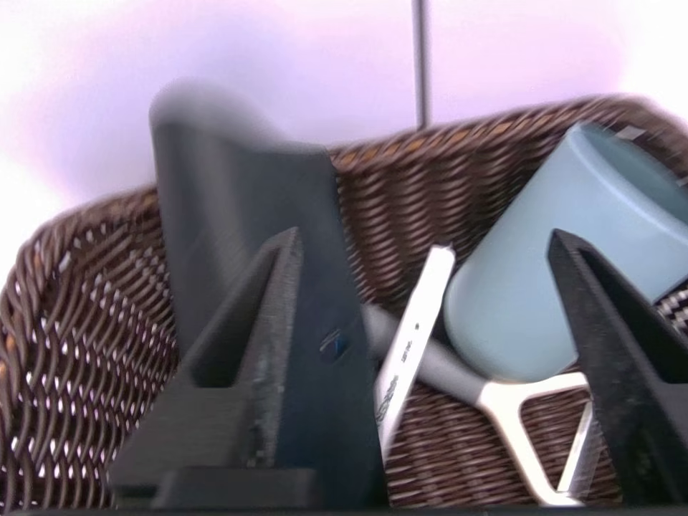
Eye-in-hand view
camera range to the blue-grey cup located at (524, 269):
18.0 cm
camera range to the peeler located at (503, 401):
22.1 cm
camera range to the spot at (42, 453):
17.1 cm
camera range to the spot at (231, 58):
17.8 cm
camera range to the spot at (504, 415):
21.8 cm
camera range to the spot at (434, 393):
23.7 cm
